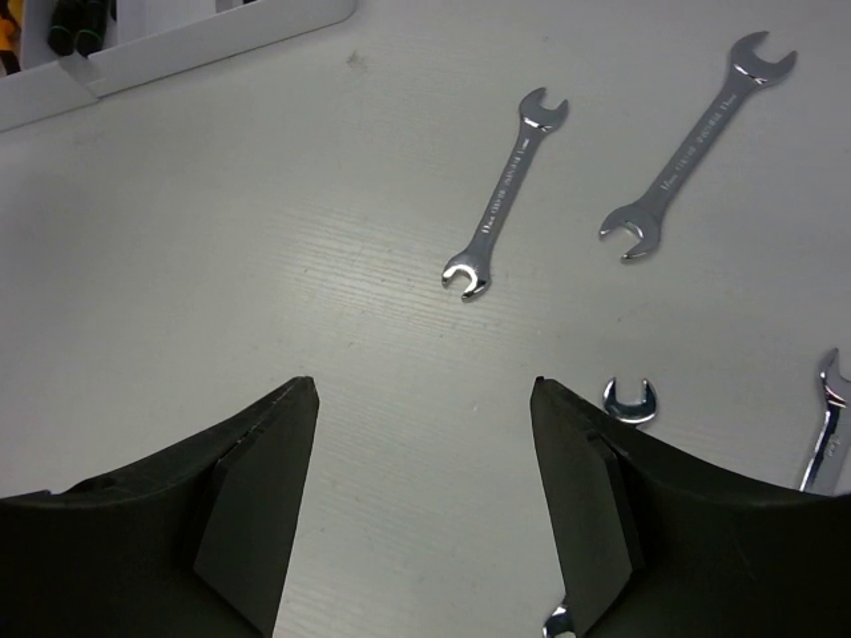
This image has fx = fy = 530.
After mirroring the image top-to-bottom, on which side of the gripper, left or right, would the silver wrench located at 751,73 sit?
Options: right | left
right

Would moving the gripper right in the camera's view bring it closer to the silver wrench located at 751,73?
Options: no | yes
yes

